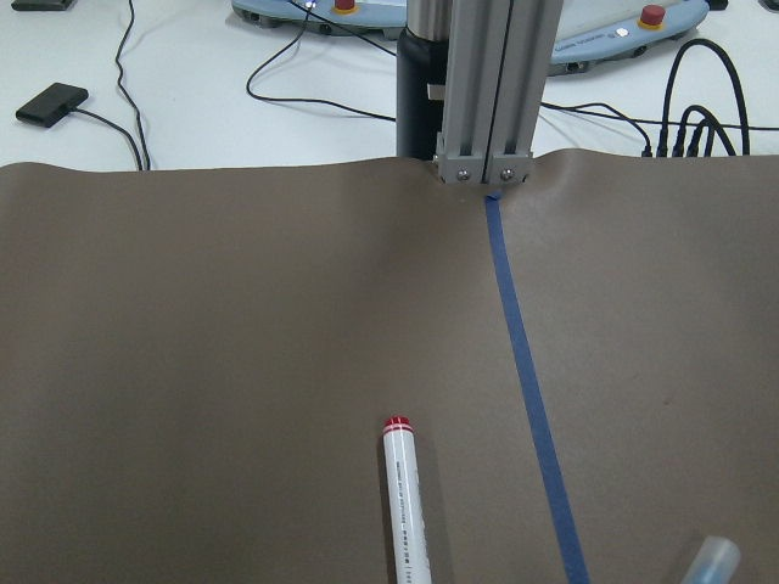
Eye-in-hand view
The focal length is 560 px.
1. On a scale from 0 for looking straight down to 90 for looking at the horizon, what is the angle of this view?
About 39°.
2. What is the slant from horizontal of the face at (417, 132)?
About 89°.
